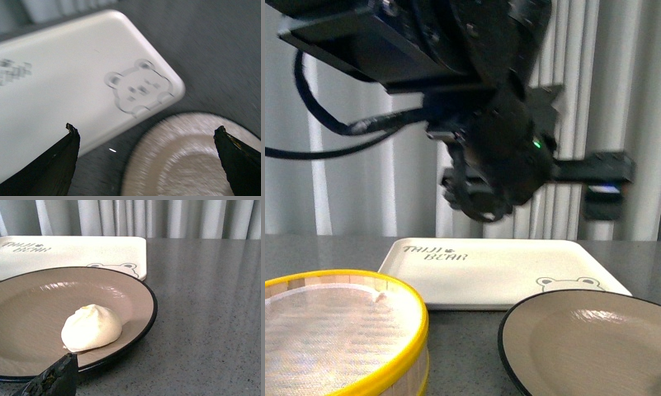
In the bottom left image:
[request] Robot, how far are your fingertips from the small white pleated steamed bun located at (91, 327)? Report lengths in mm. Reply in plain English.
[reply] The distance separating the small white pleated steamed bun located at (91, 327) from the fingertips is 146 millimetres.
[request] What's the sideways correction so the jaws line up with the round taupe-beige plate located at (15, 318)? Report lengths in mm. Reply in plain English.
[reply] Measured left/right from the fingertips, the round taupe-beige plate located at (15, 318) sits 176 millimetres left.
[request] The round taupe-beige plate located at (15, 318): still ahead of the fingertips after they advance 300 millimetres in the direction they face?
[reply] no
